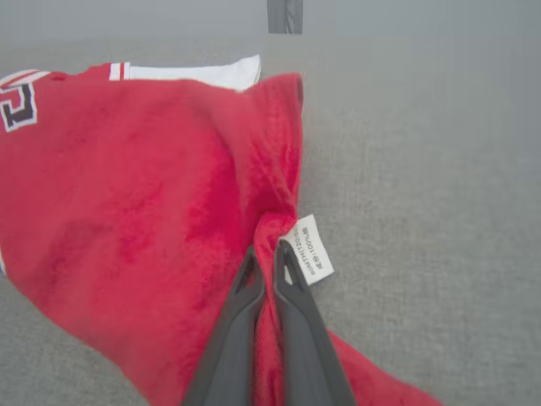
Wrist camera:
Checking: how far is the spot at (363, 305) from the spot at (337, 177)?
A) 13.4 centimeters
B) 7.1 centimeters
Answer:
B)
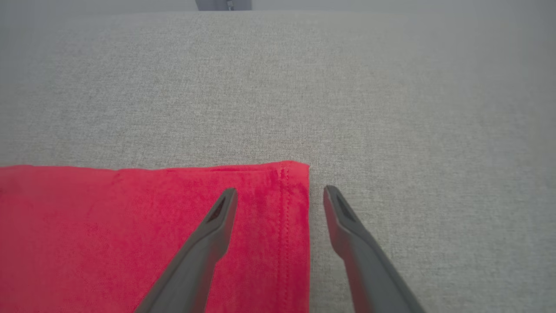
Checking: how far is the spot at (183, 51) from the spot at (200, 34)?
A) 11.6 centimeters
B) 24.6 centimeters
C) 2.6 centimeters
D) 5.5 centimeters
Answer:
C)
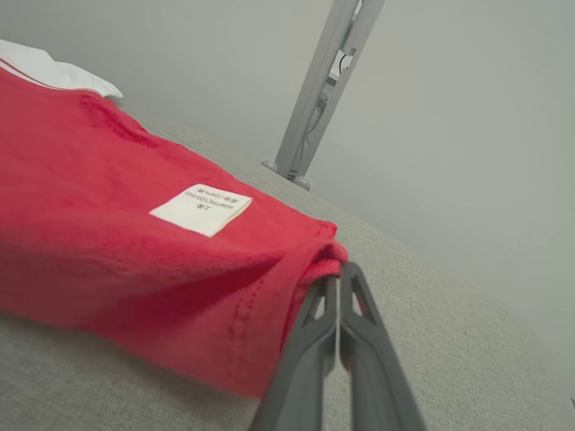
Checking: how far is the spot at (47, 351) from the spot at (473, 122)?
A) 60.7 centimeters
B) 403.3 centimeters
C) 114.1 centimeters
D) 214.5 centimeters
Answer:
A)
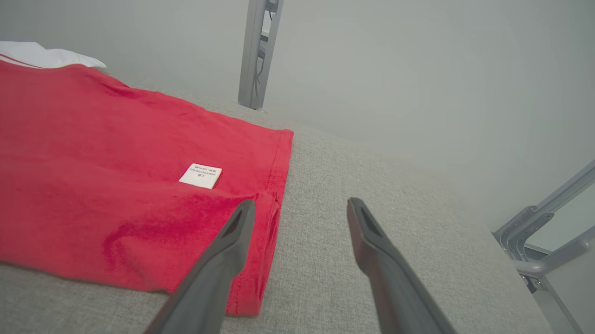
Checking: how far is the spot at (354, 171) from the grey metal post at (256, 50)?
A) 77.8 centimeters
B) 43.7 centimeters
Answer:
B)
